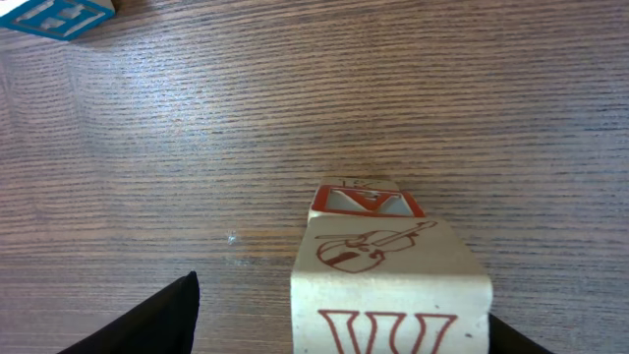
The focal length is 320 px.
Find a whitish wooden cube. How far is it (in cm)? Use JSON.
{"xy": [391, 284], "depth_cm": 4.9}
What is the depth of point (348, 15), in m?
0.124
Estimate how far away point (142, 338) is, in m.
0.065
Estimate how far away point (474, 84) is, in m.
0.123
